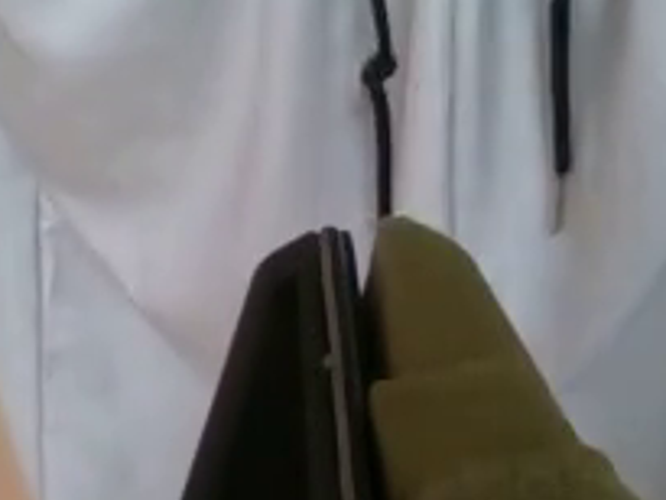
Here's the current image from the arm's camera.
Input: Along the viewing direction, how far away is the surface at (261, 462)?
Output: 93 millimetres
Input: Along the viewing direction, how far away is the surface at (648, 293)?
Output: 304 millimetres
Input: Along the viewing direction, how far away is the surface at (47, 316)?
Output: 563 millimetres
